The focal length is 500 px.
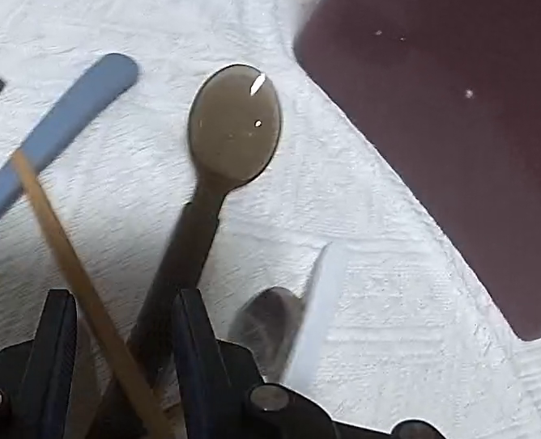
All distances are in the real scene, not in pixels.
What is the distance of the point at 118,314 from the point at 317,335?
64 millimetres

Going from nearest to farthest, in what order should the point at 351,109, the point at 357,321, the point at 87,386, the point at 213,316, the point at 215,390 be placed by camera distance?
the point at 215,390, the point at 87,386, the point at 213,316, the point at 357,321, the point at 351,109

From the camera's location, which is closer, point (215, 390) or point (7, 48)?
point (215, 390)

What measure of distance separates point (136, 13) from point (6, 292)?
0.119 m

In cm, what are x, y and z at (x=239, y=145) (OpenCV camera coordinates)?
(-1.0, -2.4, 16.3)

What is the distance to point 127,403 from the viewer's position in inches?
4.77

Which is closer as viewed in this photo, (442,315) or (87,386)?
(87,386)

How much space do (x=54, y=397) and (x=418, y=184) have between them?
16.1 centimetres

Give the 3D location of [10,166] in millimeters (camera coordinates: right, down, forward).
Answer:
(-75, -15, 130)

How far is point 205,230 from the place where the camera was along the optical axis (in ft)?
0.494

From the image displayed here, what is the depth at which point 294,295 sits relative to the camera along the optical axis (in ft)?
0.520

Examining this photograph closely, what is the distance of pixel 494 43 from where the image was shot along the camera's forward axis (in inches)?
5.71

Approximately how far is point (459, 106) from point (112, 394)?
14.5 centimetres

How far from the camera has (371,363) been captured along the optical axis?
163 millimetres

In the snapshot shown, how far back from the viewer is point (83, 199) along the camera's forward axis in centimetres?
13.9

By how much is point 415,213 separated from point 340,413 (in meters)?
0.086

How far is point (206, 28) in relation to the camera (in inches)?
7.49

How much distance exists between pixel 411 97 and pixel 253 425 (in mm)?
137

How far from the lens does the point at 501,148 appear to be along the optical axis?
0.165m

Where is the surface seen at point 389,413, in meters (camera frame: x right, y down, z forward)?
(0.044, 0.065, 0.158)

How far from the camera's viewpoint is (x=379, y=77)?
183 mm

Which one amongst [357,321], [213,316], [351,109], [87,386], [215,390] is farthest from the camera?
[351,109]
